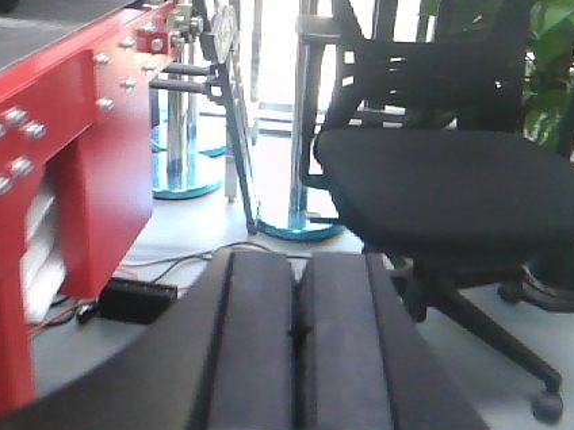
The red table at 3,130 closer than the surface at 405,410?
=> No.
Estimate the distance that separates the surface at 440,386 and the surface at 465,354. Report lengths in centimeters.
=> 148.1 cm.
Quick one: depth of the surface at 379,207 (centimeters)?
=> 110.6 cm.
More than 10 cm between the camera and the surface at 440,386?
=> No.
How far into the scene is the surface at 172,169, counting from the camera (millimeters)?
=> 2136 mm.
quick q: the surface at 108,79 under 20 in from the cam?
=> No.
